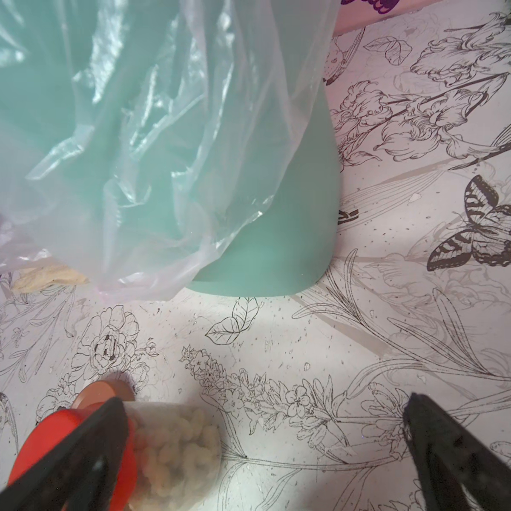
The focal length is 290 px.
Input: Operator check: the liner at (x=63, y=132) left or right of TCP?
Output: For the liner at (x=63, y=132), it's left.
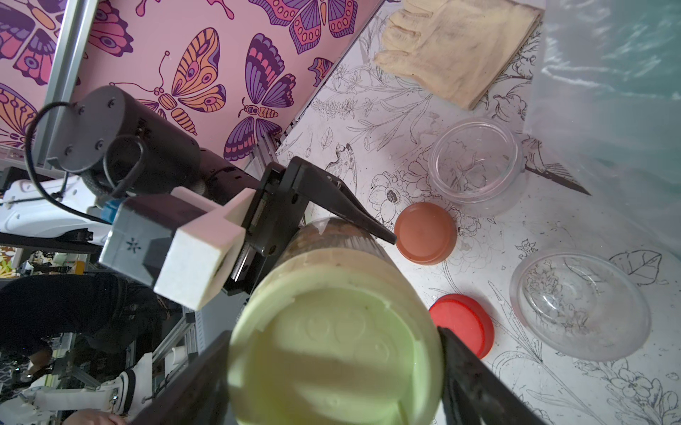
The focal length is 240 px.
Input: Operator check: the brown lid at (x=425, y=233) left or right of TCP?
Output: For the brown lid at (x=425, y=233), it's right.
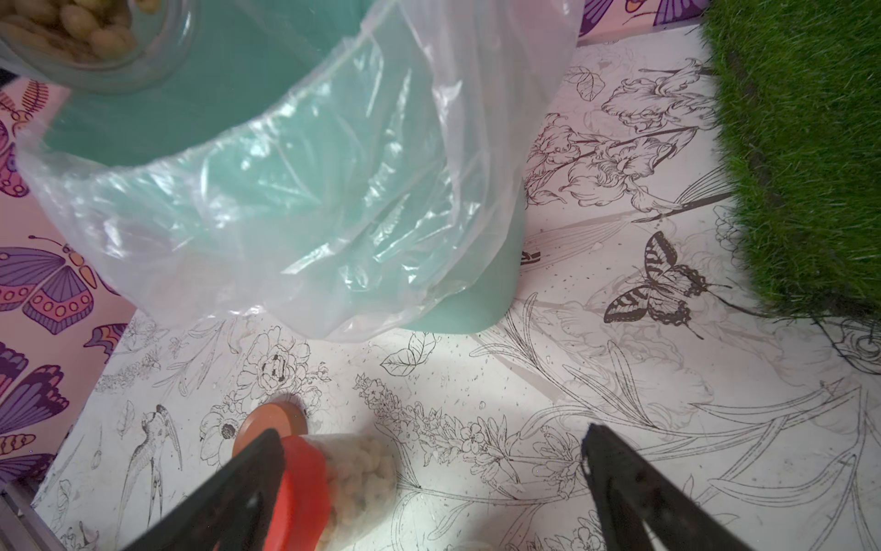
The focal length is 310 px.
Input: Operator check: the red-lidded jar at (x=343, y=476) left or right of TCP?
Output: For the red-lidded jar at (x=343, y=476), it's left.
